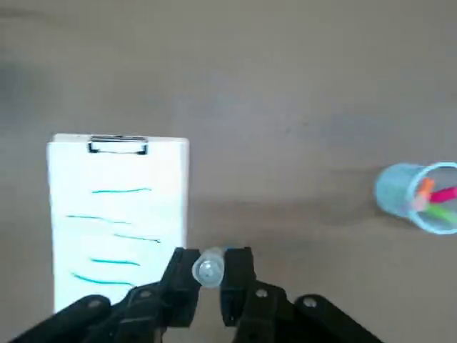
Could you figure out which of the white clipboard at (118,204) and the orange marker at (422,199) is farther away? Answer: the white clipboard
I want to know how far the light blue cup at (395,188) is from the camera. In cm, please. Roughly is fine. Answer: roughly 38 centimetres
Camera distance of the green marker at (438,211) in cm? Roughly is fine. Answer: roughly 35 centimetres
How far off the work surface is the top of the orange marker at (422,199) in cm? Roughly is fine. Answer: roughly 8 centimetres
